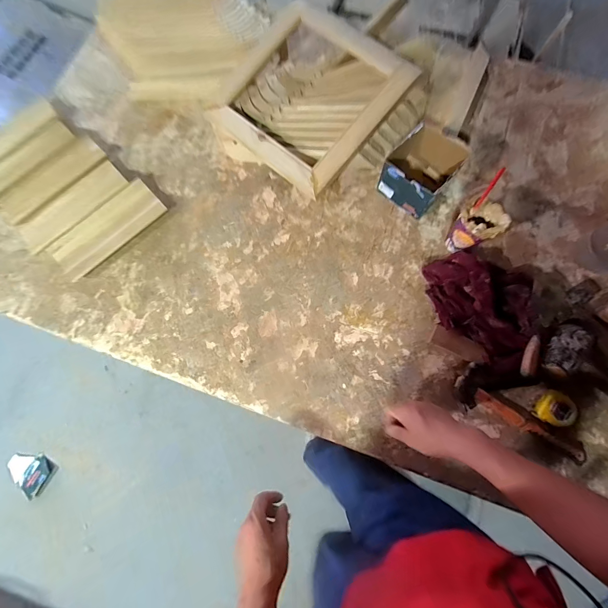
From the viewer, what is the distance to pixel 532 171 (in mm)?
817

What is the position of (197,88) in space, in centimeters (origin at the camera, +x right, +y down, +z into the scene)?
(-28.2, -57.4, 86.2)

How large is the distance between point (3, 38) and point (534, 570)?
262.9cm

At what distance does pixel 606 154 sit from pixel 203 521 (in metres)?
1.80

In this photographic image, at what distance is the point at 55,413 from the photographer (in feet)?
4.49

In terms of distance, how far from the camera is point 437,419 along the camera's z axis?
51.9 cm

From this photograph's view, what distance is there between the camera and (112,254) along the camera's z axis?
774 mm

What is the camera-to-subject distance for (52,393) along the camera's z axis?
138.1cm

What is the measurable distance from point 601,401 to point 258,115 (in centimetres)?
100.2

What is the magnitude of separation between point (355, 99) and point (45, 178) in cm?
77.7

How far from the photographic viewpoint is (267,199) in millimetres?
811

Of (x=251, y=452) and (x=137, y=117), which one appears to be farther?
(x=251, y=452)

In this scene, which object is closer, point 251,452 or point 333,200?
point 333,200

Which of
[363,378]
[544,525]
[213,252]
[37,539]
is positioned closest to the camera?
[544,525]

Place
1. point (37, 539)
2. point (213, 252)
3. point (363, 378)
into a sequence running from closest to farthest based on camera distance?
point (363, 378) < point (213, 252) < point (37, 539)

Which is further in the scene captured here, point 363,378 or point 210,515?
point 210,515

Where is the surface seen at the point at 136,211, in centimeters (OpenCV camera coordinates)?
(-40.3, -22.4, 78.1)

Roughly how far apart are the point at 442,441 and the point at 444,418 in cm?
3.6

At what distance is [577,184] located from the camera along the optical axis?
807mm

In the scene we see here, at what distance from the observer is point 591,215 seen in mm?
806

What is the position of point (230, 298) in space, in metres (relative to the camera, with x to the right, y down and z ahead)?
(-0.172, -0.014, 0.758)

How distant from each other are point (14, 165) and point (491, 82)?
1.24 m

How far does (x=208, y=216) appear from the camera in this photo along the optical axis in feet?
2.62
